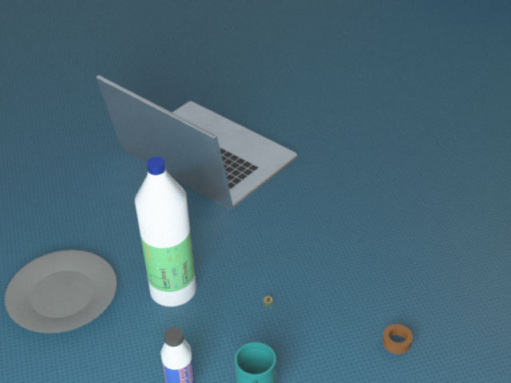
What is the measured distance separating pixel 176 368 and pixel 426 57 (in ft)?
3.949

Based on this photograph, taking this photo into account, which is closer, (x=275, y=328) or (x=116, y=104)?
(x=275, y=328)

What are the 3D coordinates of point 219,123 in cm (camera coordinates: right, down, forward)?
(-8.6, -16.2, 191.2)

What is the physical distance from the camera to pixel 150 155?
5.843ft

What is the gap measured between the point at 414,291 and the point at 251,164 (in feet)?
1.585

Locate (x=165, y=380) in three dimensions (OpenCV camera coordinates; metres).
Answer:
(-0.149, 0.312, 1.330)

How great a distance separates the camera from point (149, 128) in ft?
5.564

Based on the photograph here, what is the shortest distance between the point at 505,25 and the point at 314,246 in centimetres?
103.5

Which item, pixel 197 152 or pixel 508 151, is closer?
pixel 197 152

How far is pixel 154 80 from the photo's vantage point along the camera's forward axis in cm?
207.8

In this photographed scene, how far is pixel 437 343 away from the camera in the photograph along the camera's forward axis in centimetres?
142.2

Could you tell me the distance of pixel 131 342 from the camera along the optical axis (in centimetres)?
144.0

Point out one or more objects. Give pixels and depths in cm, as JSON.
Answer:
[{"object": "bottle", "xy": [176, 357], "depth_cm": 127.6}, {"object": "plate", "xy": [61, 291], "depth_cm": 153.1}]

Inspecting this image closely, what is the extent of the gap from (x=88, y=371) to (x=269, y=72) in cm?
99.2

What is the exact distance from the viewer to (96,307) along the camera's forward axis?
1489 mm

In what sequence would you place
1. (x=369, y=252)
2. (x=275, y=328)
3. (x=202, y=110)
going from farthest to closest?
(x=202, y=110)
(x=369, y=252)
(x=275, y=328)

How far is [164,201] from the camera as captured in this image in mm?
1345

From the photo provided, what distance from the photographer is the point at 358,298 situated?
1.504 meters
